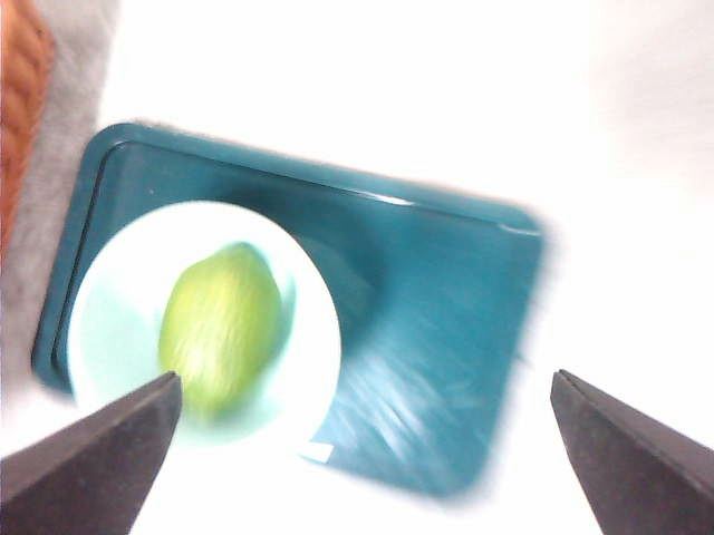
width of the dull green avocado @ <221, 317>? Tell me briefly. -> About 6.0 centimeters, judging by the image.
